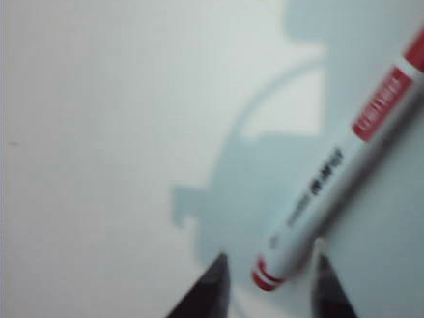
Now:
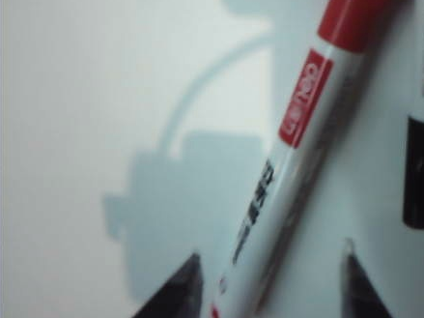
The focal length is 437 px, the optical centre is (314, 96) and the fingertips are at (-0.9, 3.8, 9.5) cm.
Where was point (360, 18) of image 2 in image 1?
out of view
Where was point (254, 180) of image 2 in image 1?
[317, 163]
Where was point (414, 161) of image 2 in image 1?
out of view
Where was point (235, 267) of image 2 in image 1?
[289, 228]
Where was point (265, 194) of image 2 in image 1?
[330, 174]
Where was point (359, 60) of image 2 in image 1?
out of view
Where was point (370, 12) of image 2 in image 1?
out of view
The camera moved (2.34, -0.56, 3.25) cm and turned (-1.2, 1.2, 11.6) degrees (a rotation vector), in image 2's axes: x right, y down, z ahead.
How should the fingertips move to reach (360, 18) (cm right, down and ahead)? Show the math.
In image 1: out of view, so can't triangulate
Depth ≈ 11.3 cm
Right of the camera = (x - centre x) · depth / focal length = (360 - 314) · 11.3 / 437 = 1.2 cm
Down from the camera = (y - centre y) · depth / focal length = (18 - 96) · 11.3 / 437 = -2.0 cm
Offset = (right, down, depth) - fingertips = (1.2, -2.0, 11.3) - (-0.9, 3.8, 9.5) = (2.1, -5.8, 1.8) cm
Between the fingers? no
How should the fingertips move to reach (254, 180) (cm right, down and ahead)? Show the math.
In image 1: (317, 163)
Lens distortion: small
With the camera's turn undone = (317, 163) rotated by (1.2, -1.2, -11.6) degrees = (320, 153)
Shift in x = 320 - 254 = 66 px
Pixels from centre = 320 - 314 = 6 px
Depth = (focal length · move right - pixels from centre · move ahead) / shift = (437 · 2.34 - 6 · 3.25) / 66 = (1022.58 - 19.5) / 66 = 1003.08 / 66 = 15.2 cm
Right of the camera = (x - centre x) · depth / focal length = (254 - 314) · 15.2 / 437 = -2.1 cm
Down from the camera = (y - centre y) · depth / focal length = (180 - 96) · 15.2 / 437 = 2.9 cm
Offset = (right, down, depth) - fingertips = (-2.1, 2.9, 15.2) - (-0.9, 3.8, 9.5) = (-1.2, -0.9, 5.7) cm
Between the fingers? no
